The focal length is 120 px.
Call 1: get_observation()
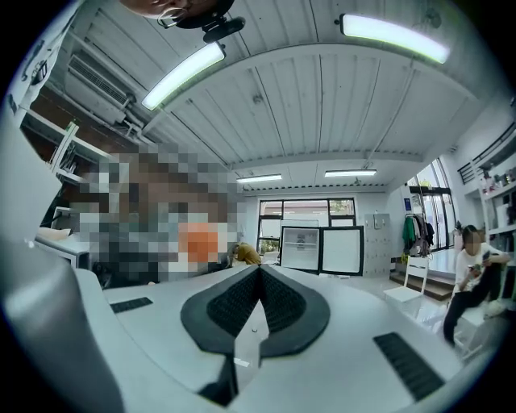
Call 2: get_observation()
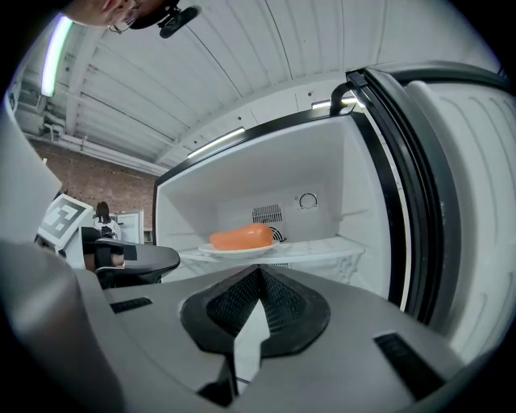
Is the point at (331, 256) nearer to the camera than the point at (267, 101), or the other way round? The point at (331, 256).
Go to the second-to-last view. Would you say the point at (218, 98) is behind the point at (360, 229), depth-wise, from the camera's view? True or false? True.
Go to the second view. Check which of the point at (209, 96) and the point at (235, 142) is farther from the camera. The point at (209, 96).
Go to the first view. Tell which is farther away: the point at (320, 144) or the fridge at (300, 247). The point at (320, 144).
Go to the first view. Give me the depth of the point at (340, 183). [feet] 11.7 feet.
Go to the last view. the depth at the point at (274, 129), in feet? 0.4 feet.
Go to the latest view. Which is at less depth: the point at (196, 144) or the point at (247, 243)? The point at (247, 243).
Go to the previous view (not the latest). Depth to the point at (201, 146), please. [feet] 7.7 feet.
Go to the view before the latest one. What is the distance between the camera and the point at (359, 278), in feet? 7.9 feet.
